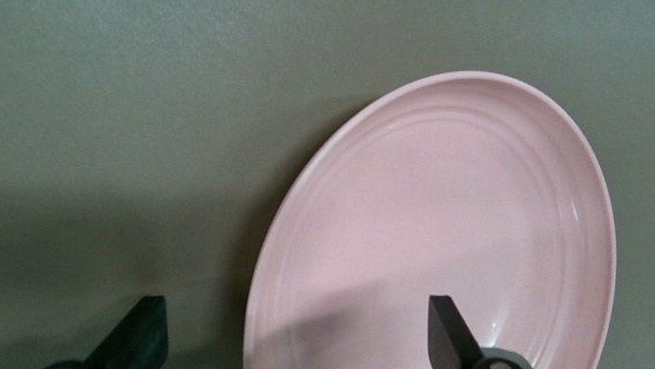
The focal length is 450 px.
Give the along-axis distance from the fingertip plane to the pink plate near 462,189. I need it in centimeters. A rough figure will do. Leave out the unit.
5
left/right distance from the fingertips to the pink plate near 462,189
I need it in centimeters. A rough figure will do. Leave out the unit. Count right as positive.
8
